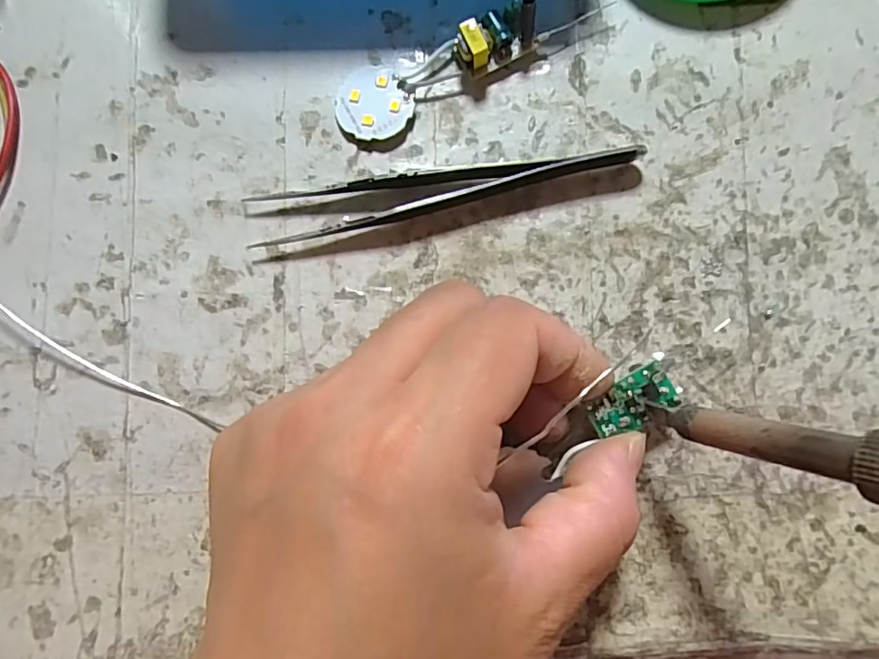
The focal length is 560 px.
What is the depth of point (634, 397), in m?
0.146
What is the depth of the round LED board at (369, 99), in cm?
16.9
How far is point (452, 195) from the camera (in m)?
0.160
